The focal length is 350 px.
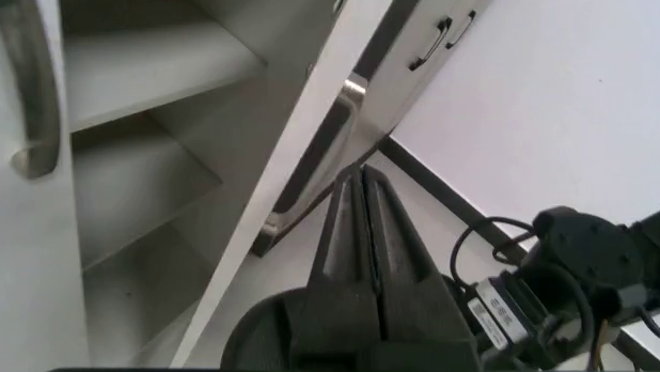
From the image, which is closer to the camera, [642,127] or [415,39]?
[415,39]

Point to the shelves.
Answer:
(153, 68)

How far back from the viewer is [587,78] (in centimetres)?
101.8

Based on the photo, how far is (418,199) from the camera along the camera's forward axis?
138.0cm

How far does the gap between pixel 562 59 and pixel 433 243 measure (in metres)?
0.696

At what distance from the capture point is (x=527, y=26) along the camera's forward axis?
103.0 cm

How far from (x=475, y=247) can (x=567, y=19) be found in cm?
76.9

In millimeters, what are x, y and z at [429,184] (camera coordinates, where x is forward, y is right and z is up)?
(1410, 399, 7)

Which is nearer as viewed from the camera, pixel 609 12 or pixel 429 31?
pixel 429 31

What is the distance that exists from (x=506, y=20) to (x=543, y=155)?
0.451 meters

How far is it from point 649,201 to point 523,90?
52.5cm

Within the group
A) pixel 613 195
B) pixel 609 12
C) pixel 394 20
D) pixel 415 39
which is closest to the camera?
pixel 394 20

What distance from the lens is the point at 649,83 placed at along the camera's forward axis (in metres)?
0.961

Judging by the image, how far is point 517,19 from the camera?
103.5 cm

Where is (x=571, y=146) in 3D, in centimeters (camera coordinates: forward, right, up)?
(111.2, 77.7, 12.6)

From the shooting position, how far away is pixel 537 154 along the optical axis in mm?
1170

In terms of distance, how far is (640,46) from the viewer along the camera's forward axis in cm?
93.7

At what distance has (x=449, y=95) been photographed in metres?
1.231
